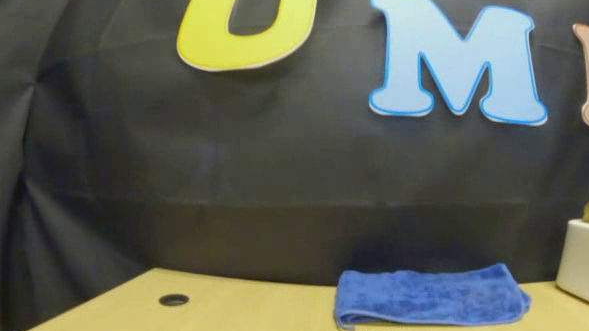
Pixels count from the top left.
Estimate depth: pixel <127, 80>. Answer in a sentence. From the viewpoint of this photo, pixel <127, 80> is 654 millimetres away.
What depth does the camera see pixel <475, 297> at? Answer in a sentence. The distance between the lens and pixel <475, 297> is 435 millimetres.
Give me the depth of pixel <276, 44>. Answer in a sentence. The picture puts pixel <276, 44> at a depth of 615 millimetres.
Which sits closer to the camera, pixel <109, 286> or pixel <448, 165>, in this frame? Answer in a sentence. Comparing pixel <109, 286> and pixel <448, 165>, the smaller distance from the camera belongs to pixel <448, 165>.
Find the distance between pixel <118, 202> and the camera. Answer in a sentence. Seen from the camera, pixel <118, 202> lies at a depth of 657 millimetres.
For this image, determine the depth of pixel <359, 182>. Answer in a sentence. Pixel <359, 182> is at a depth of 586 millimetres.
